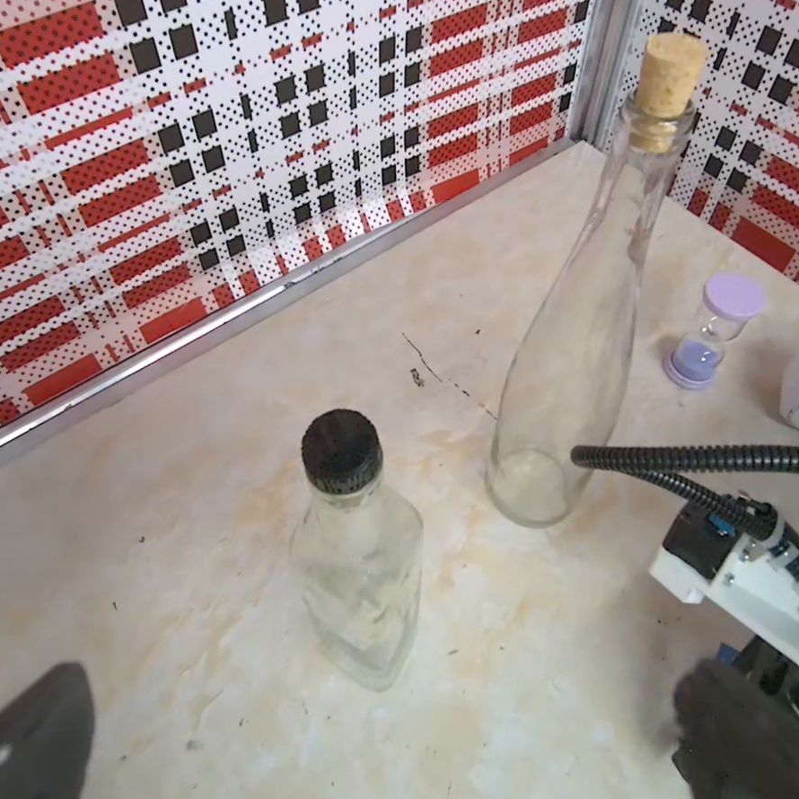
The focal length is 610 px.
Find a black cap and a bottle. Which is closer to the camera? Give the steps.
Black cap: pixel (341, 440), depth ≈ 21.7 cm
Bottle: pixel (563, 395), depth ≈ 36.0 cm
Depths: 21.7 < 36.0
Answer: black cap
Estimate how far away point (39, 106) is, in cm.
42.4
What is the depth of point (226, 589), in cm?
45.3
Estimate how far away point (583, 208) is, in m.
0.69
